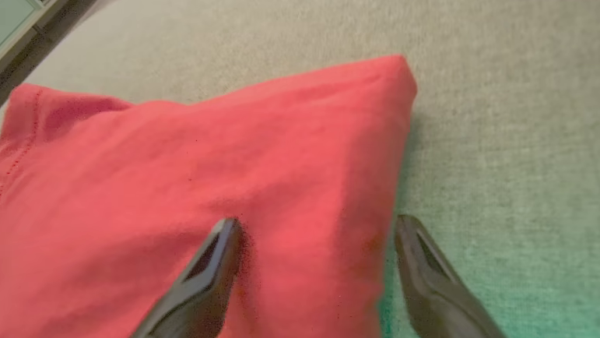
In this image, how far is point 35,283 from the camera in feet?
0.417

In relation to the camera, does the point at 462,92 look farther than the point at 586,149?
Yes

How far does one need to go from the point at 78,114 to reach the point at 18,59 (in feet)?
8.237

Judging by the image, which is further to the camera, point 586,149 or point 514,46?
point 514,46

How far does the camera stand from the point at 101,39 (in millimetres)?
380

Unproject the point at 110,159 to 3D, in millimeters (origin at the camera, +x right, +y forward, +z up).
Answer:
(-71, 145, 4)

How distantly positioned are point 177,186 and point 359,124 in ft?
0.201

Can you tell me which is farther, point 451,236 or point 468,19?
point 468,19

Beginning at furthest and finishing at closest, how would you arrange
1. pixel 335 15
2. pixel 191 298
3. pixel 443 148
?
pixel 335 15
pixel 443 148
pixel 191 298

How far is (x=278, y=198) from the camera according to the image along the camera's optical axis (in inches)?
4.13

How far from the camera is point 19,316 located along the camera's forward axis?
123mm

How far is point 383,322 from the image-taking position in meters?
0.109

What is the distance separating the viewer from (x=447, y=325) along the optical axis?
7.3cm

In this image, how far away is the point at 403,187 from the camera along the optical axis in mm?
128

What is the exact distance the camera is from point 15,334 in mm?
121

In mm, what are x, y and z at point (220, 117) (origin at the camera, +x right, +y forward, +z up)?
(-26, 128, 17)

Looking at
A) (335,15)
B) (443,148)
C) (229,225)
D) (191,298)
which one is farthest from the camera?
(335,15)

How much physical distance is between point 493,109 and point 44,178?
18.1cm

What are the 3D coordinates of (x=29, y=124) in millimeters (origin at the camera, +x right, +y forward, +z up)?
(-139, 198, 23)

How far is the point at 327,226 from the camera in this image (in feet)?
0.310

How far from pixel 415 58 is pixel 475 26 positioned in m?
0.026

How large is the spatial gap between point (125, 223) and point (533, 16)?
0.161m
